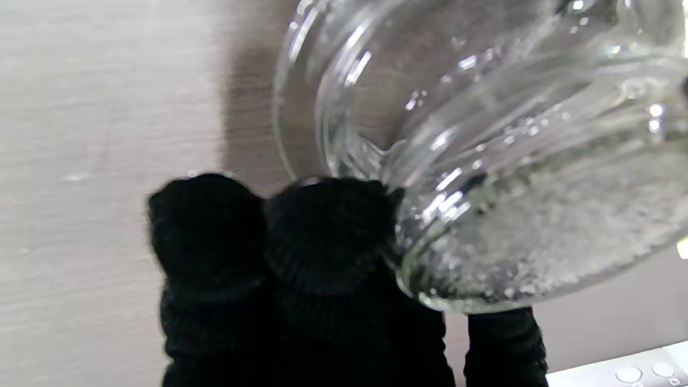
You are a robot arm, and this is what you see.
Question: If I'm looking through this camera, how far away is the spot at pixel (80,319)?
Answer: about 156 millimetres

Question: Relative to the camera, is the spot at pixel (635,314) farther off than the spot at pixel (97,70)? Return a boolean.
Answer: true

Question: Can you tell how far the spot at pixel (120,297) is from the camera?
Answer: about 148 millimetres

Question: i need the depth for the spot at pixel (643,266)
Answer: about 214 millimetres

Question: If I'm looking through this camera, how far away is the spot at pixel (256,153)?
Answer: about 103 millimetres

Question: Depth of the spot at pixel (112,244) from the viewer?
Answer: about 124 millimetres

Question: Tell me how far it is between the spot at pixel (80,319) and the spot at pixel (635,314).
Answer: about 360 millimetres

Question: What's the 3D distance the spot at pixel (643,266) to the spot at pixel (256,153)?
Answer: about 236 millimetres

